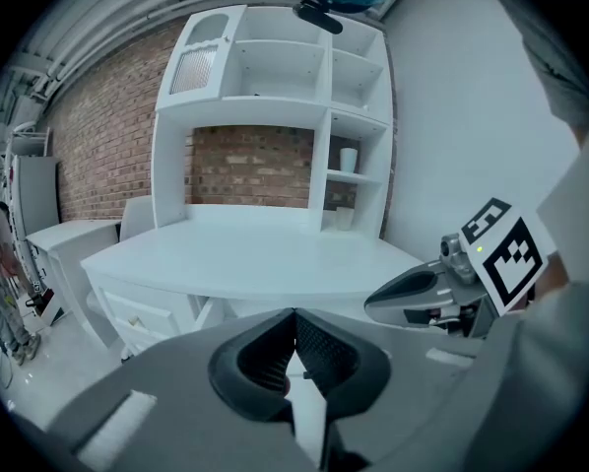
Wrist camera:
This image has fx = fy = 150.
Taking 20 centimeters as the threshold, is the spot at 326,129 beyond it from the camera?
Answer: Yep
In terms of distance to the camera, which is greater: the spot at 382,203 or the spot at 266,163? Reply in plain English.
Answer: The spot at 266,163, by depth.
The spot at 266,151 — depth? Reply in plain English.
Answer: The camera is 76.0 centimeters from the spot at 266,151.
